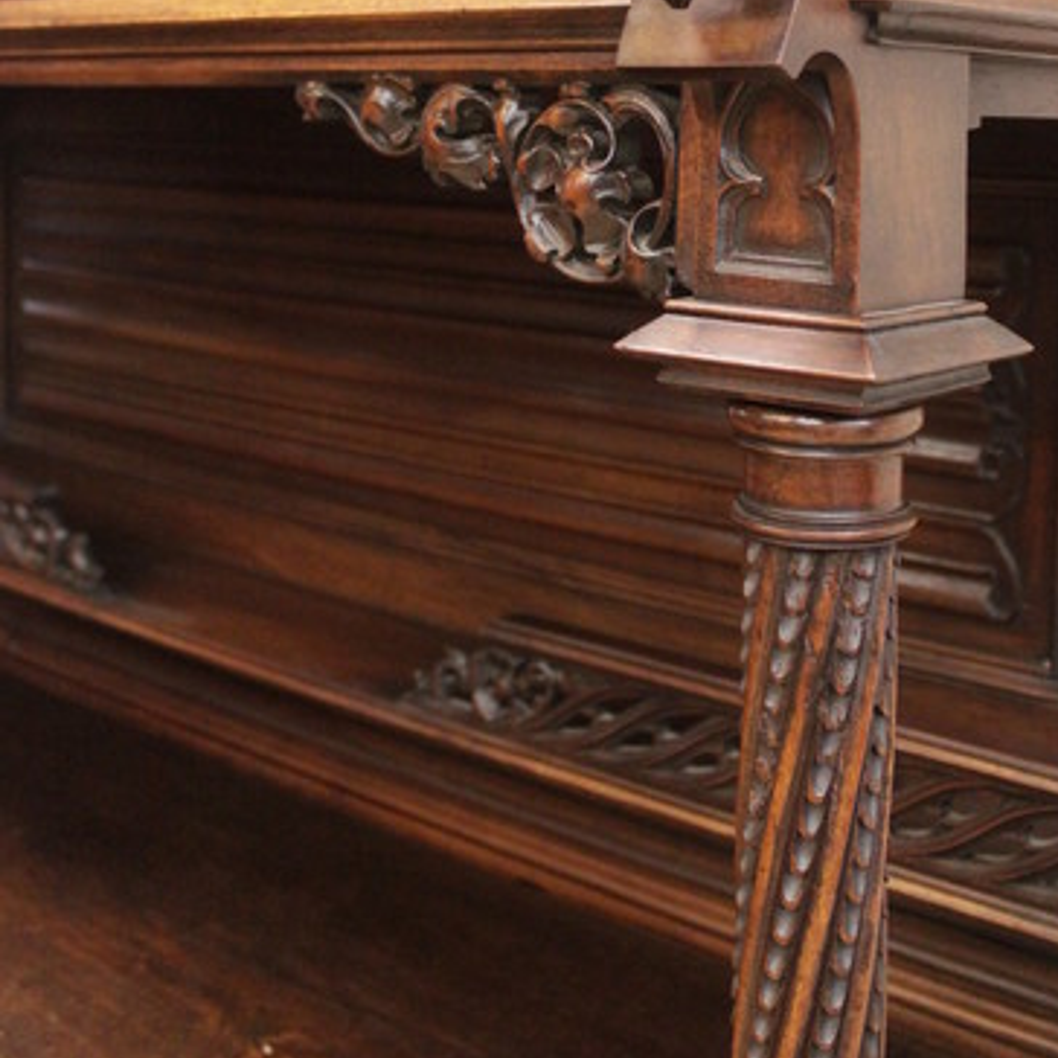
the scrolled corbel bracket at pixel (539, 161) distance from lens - 912 mm.
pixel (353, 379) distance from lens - 1500 mm.
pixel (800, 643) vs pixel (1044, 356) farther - Pixel (1044, 356).
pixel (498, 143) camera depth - 929 mm.
